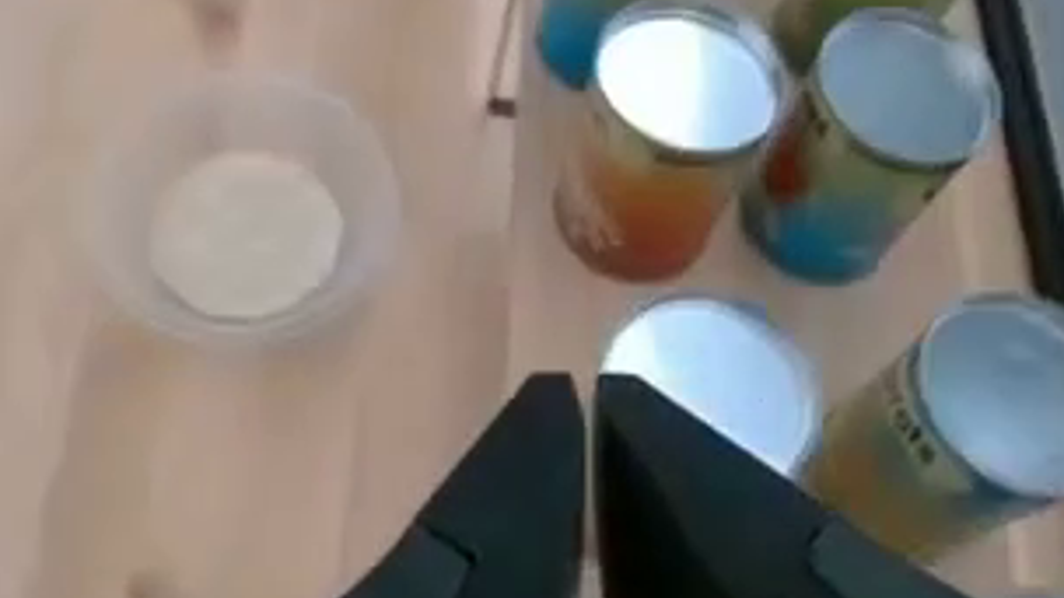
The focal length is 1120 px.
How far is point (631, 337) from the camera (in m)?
0.341
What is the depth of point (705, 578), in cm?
7.1
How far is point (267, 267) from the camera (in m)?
0.595
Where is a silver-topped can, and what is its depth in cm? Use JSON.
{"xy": [981, 435], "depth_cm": 34.2}
